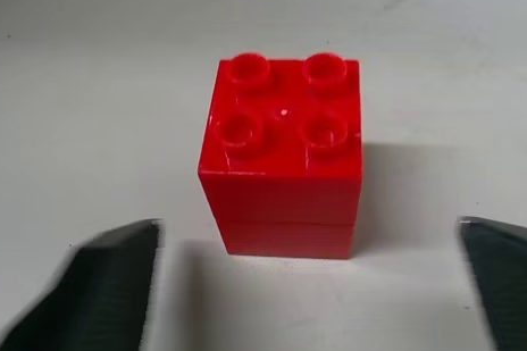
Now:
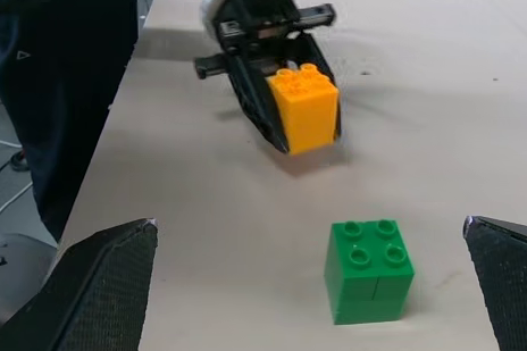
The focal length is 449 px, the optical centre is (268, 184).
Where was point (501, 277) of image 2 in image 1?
on the gripper
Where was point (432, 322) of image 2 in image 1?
[389, 51]
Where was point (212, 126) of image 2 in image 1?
out of view
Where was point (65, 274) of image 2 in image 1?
on the gripper
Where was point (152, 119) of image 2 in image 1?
out of view
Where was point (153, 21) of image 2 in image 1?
out of view
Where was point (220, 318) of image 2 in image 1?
[102, 64]
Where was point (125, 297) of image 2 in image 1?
on the gripper
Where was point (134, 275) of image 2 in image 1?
on the gripper
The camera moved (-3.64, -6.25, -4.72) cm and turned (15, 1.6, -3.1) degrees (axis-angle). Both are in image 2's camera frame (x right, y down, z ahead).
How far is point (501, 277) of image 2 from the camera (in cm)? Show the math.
Same point in image 1: it moves with the camera, so can't triangulate
Estimated depth ≈ 8.7 cm
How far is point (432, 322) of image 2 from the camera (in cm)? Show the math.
Same point in image 1: (389, 51)
Lens distortion: small
Without the rotation = (389, 51) rotated by (-15, -1.6, 3.1) degrees = (375, 179)
Parallax in y = 179 - 322 = -143 px
Pixels from centre = 179 - 184 = -5 px
Depth = (focal length · move down - pixels from centre · move ahead) / parallax = (449 · (-6.25) - (-5) · (-4.72)) / (-143) = (-2806.25 - 23.6) / (-143) = -2829.85 / (-143) = 19.8 cm
